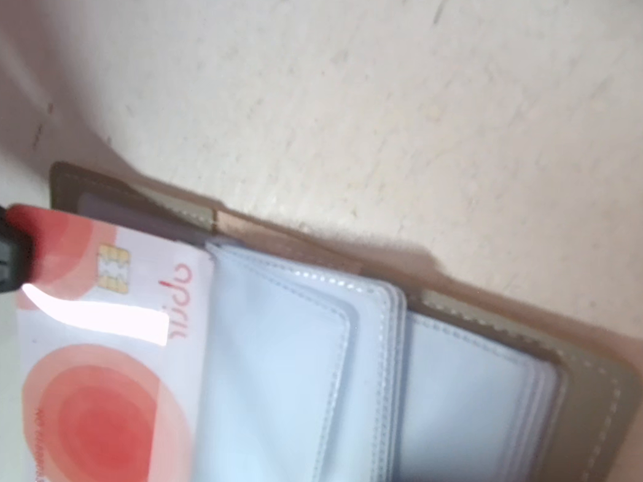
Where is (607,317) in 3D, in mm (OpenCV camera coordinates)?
(54, 13, 69)

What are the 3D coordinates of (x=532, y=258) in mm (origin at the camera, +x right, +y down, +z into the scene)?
(41, 3, 75)

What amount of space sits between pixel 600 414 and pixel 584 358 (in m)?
0.01

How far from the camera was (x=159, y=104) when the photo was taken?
11.9 centimetres

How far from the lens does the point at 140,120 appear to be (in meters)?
0.12

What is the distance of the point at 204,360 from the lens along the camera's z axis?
11.5 centimetres

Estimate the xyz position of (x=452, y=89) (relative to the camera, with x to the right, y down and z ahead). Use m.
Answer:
(0.025, -0.027, 0.078)

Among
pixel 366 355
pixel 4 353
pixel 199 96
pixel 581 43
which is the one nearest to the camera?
pixel 581 43

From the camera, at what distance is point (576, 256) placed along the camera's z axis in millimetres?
70

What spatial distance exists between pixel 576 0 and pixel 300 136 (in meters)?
0.06

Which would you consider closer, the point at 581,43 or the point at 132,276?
the point at 581,43

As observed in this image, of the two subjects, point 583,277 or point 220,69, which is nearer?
point 583,277

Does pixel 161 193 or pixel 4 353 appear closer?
pixel 161 193

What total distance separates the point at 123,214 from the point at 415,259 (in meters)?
0.09

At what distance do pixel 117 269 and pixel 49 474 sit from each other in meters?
0.07

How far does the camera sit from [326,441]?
95 millimetres

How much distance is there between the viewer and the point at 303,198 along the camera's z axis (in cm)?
10.0

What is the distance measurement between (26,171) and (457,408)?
15.3cm

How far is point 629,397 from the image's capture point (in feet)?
0.22

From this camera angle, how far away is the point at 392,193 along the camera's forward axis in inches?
3.47

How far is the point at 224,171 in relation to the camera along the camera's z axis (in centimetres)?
11.1

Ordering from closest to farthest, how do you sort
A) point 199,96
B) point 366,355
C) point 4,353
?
point 366,355 < point 199,96 < point 4,353

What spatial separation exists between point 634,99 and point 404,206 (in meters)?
0.04
